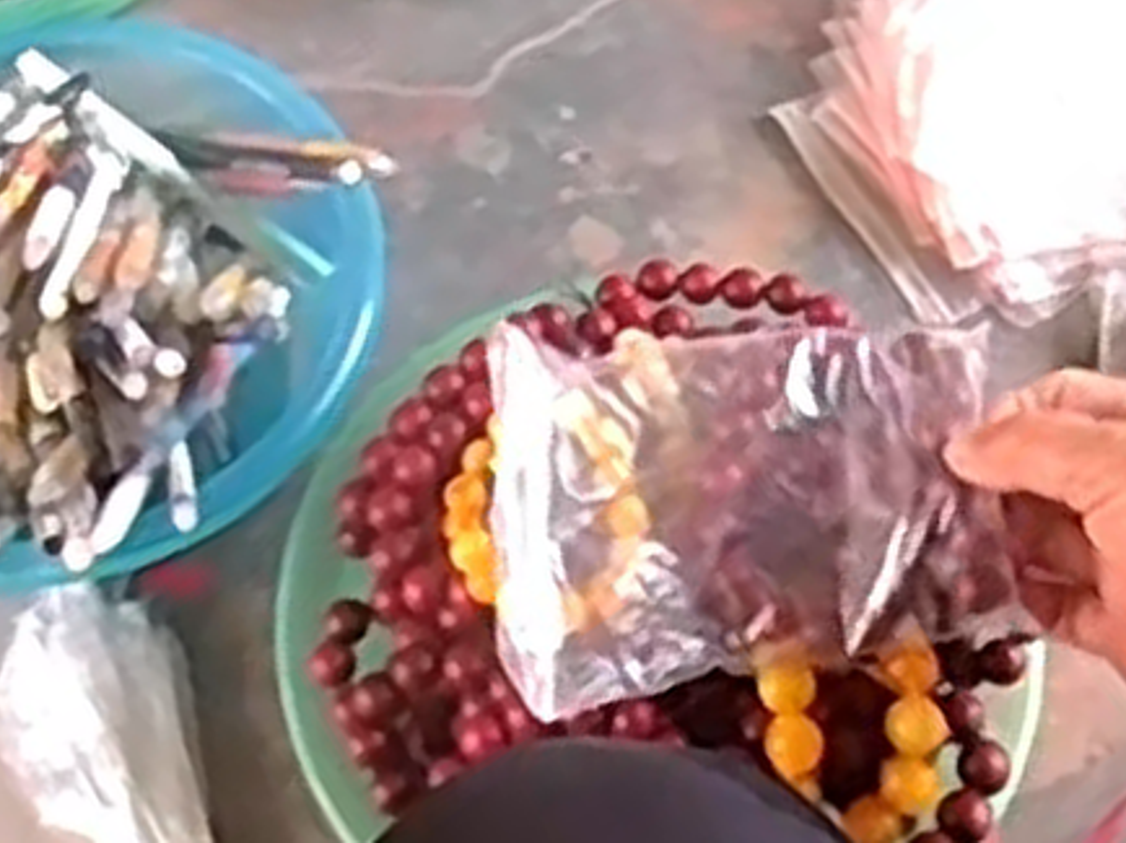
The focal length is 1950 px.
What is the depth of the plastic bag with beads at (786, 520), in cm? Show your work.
Endpoints: (490, 523), (1003, 523)
Actual span ≈ 15.3 cm
Apparent span = 1003 − 490 = 513 px
Depth = focal length × actual span ÷ apparent span = 1950 × 15.3 ÷ 513 = 58.2 cm
